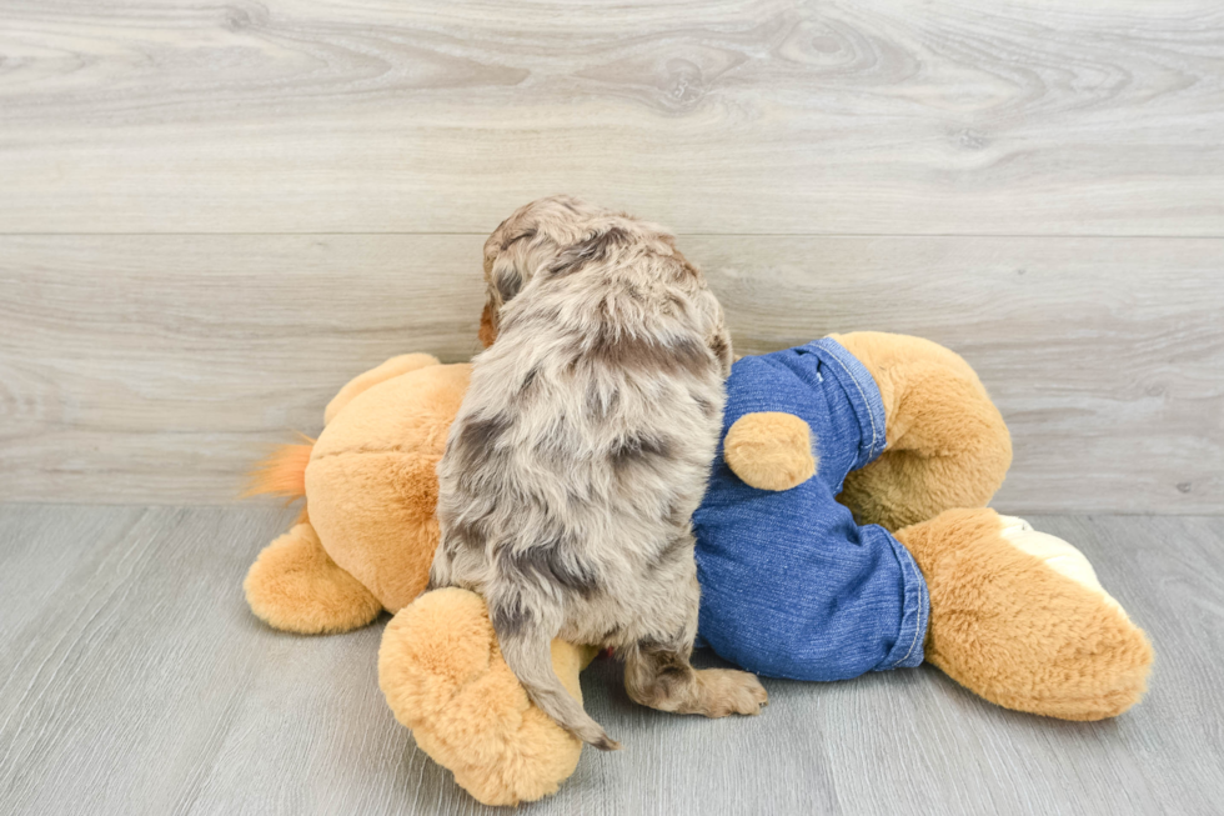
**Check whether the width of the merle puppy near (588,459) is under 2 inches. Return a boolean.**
false

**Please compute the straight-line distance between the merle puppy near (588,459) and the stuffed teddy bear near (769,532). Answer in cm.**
approx. 12.2 centimetres

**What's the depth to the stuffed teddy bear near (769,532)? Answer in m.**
approx. 0.603 metres

